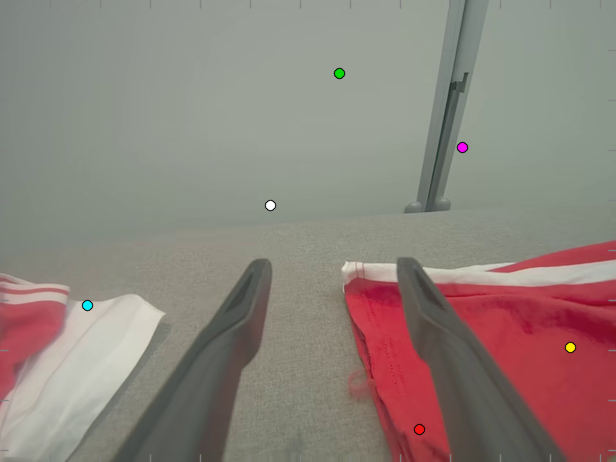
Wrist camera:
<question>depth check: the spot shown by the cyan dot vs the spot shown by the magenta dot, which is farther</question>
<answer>the spot shown by the magenta dot</answer>
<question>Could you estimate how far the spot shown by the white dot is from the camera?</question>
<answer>~64.6 cm</answer>
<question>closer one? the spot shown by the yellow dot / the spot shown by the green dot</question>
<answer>the spot shown by the yellow dot</answer>
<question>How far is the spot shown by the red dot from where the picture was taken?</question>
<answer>~15.4 cm</answer>
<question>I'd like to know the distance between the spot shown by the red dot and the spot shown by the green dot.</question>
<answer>~52.6 cm</answer>
